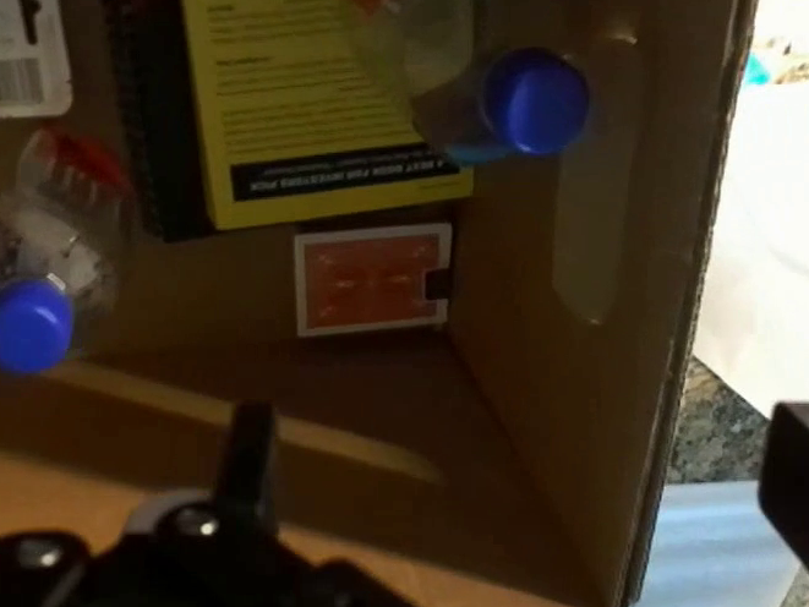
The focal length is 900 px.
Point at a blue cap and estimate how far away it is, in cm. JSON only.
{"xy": [29, 313], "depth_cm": 32.1}
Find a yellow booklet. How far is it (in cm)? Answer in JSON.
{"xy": [312, 148], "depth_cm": 45.7}
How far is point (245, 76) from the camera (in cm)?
43.7
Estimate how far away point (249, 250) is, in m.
0.505
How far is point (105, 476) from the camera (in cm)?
42.4
